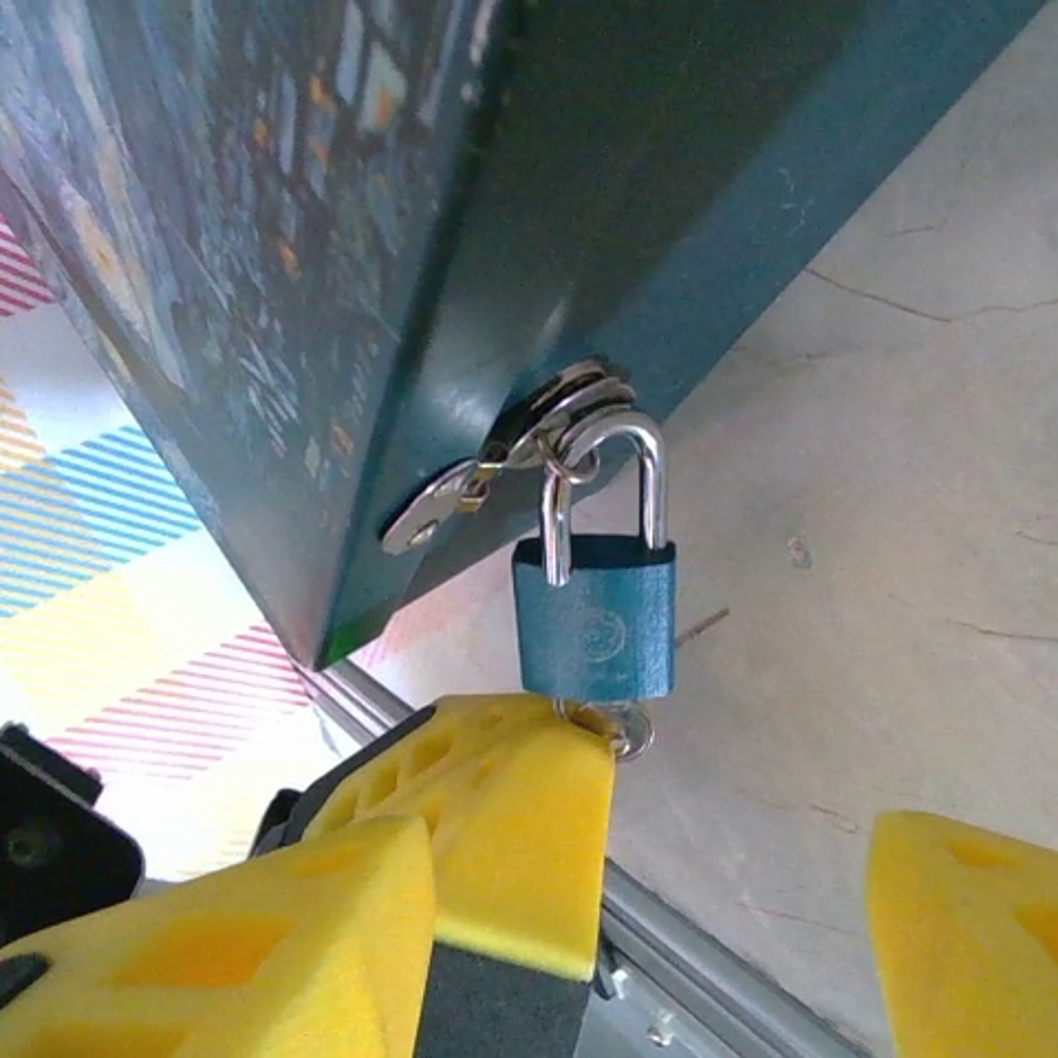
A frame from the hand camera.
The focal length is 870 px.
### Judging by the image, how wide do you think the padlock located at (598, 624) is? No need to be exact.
About 1 inch

